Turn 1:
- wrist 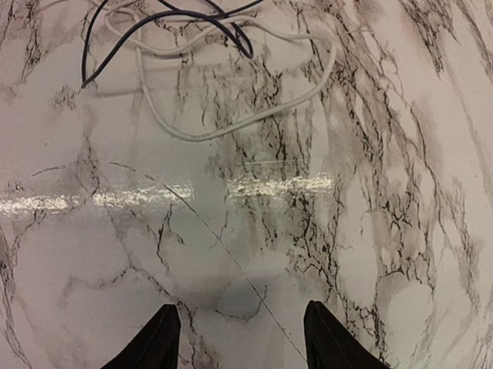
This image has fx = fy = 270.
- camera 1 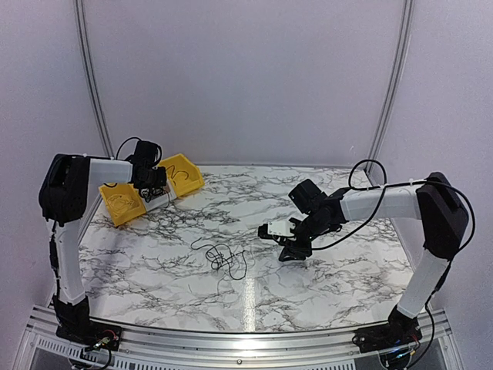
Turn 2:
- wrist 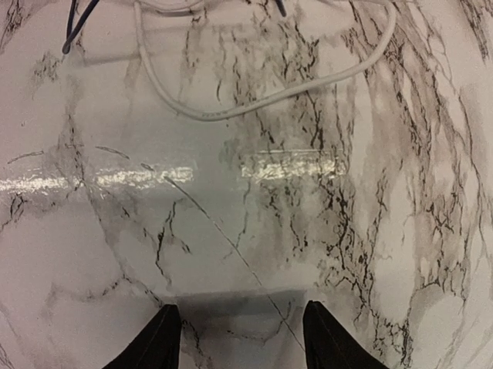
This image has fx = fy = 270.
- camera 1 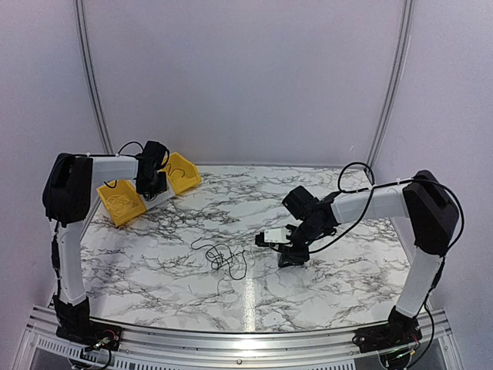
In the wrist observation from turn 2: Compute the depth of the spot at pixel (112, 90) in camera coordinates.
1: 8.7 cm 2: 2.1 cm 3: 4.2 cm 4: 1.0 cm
1
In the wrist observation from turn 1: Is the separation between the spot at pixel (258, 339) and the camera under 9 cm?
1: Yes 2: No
2
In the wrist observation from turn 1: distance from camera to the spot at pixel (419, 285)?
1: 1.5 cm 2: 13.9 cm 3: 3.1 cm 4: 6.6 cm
2
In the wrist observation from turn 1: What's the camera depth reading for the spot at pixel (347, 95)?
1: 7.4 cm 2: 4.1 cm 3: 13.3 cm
3
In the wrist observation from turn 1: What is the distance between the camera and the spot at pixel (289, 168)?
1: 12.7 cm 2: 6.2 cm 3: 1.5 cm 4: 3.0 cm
1
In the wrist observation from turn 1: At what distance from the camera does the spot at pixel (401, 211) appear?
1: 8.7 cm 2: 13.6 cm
2
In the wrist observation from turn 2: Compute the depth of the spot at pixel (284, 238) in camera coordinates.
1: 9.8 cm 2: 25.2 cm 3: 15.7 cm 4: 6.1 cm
1
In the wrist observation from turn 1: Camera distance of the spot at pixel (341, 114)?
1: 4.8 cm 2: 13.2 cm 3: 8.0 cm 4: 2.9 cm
2
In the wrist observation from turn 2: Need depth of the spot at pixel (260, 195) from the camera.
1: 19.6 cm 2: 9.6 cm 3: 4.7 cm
2
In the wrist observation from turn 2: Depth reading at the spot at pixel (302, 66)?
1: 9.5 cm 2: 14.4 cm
1
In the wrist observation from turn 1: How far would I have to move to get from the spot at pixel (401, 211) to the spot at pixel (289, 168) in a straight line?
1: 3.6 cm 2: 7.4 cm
2
